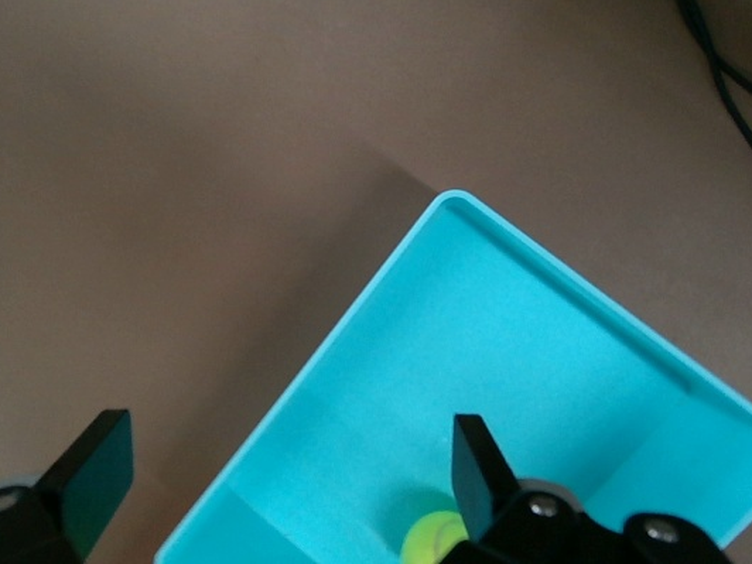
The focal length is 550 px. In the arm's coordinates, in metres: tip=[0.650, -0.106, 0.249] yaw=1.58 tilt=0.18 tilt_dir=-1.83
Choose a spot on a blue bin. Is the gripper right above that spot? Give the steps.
Blue bin: pixel (472, 322)
Going straight down, the gripper lands at: (372, 284)
Offset right in the picture ≈ 0.073 m
Offset up in the picture ≈ -0.028 m
Picture right, in the arm's axes = (cos(yaw), sin(yaw)) = (cos(1.58), sin(1.58)) = (-0.009, 1.000)
Picture up, in the arm's axes = (-sin(yaw), cos(yaw)) = (-1.000, -0.009)
Move = offset right × picture right + offset up × picture up = 0.073 × (-0.009, 1.000) + (-0.028) × (-1.000, -0.009) = (0.027, 0.073) m
New position = tip + move = (0.650, -0.106) + (0.027, 0.073) = (0.677, -0.033) m
Length of the move = √(0.027² + 0.073²) = 0.078 m
Lined up (within 0.02 m)? 0.078 ≥ 0.02, so no
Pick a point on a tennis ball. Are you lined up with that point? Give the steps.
Tennis ball: pixel (437, 532)
Going straight down, the gripper lands at: (372, 284)
Offset right in the picture ≈ 0.046 m
Offset up in the picture ≈ -0.170 m
Picture right, in the arm's axes = (cos(yaw), sin(yaw)) = (cos(1.58), sin(1.58)) = (-0.009, 1.000)
Picture up, in the arm's axes = (-sin(yaw), cos(yaw)) = (-1.000, -0.009)
Move = offset right × picture right + offset up × picture up = 0.046 × (-0.009, 1.000) + (-0.170) × (-1.000, -0.009) = (0.170, 0.048) m
New position = tip + move = (0.650, -0.106) + (0.170, 0.048) = (0.820, -0.058) m
Length of the move = √(0.170² + 0.048²) = 0.177 m
Lined up (within 0.02 m)? 0.177 ≥ 0.02, so no
